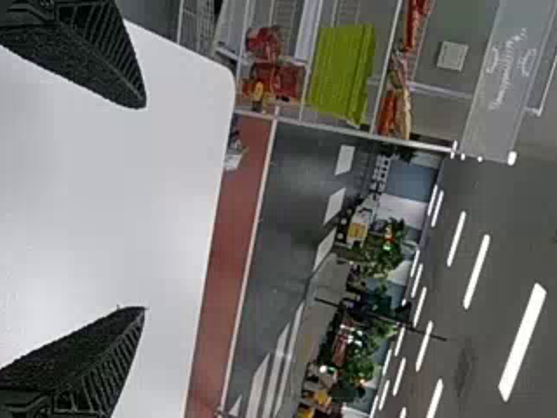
nearest pick (the surface at (521, 211), the surface at (272, 162)) = surface at (272, 162)
nearest pick (the surface at (531, 161), the surface at (317, 227)) = surface at (531, 161)
nearest pick (the surface at (194, 86), the surface at (455, 244)) = surface at (194, 86)
lens-to-surface at (333, 269) distance (centimetres) = 869
3D dist the surface at (317, 227) to the surface at (272, 162) (centimetres) = 296
